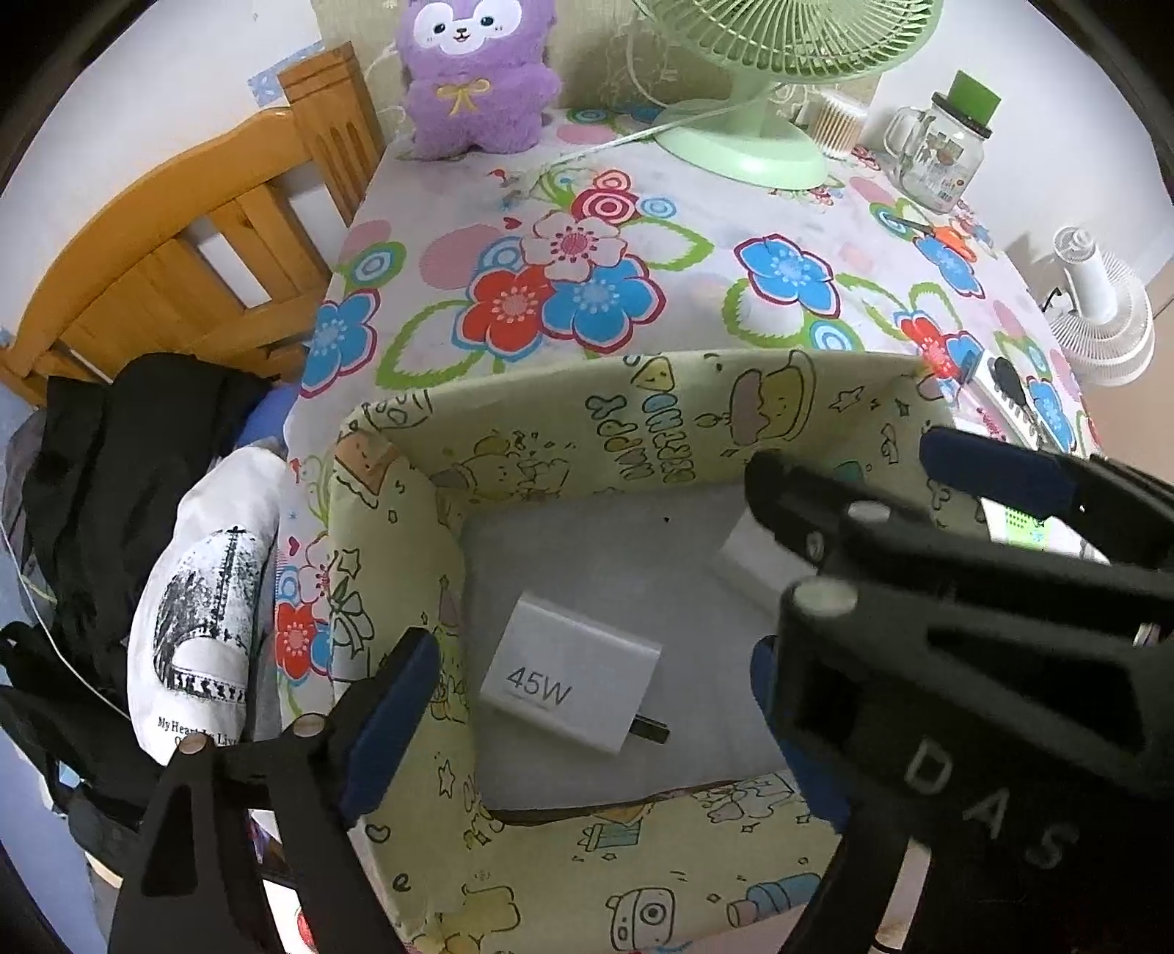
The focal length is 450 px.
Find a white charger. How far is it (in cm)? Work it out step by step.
Pixel: (569, 674)
Edges: (498, 645), (641, 702)
Apparent span = sqrt((641 - 498)^2 + (702 - 645)^2) = 154 px
Actual span: about 5.5 cm
Depth = focal length * actual span / apparent span = 450 * 5.5 / 154 = 16.1 cm
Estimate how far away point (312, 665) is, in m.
0.184
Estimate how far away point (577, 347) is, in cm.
23.4
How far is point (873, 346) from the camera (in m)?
0.240
